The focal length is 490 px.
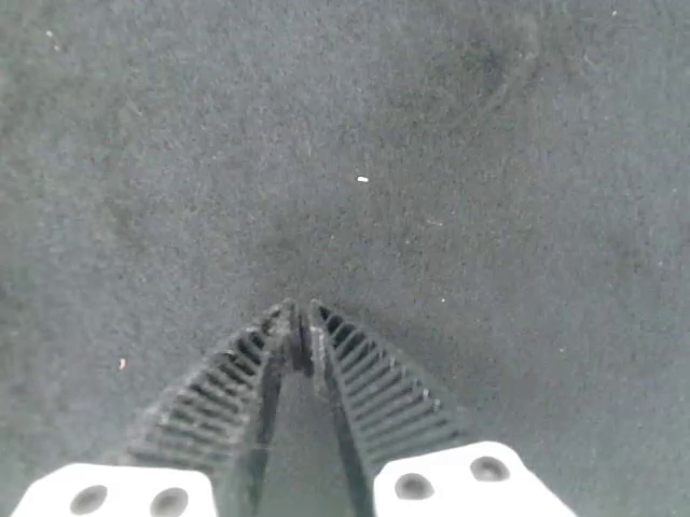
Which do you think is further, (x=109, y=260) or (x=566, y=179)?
(x=566, y=179)

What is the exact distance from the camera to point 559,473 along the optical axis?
0.501 ft

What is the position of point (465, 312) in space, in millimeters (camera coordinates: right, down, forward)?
(36, 17, 141)

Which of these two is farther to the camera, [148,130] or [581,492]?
[581,492]

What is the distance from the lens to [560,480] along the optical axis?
153mm

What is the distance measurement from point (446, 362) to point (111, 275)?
0.09 meters

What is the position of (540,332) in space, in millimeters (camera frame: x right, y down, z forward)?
(60, 24, 146)

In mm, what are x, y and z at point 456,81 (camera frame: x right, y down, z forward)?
(32, -47, 134)

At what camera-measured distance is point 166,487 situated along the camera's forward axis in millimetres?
72

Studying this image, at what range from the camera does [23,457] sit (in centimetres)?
12.1

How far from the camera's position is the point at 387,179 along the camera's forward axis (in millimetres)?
132

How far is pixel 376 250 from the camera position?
0.13m

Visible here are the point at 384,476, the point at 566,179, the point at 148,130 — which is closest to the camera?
the point at 384,476

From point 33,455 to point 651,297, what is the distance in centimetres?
17.9

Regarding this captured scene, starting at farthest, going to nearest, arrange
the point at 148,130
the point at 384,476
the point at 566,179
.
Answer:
1. the point at 566,179
2. the point at 148,130
3. the point at 384,476

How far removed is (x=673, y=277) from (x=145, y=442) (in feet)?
0.51

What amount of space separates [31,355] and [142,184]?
0.05 m

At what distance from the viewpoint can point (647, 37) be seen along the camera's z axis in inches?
5.65

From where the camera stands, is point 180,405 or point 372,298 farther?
point 372,298

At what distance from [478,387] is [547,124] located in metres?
0.08

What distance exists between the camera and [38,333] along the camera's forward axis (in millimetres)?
119

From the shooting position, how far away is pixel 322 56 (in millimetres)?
126

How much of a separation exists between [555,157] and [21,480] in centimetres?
16.6
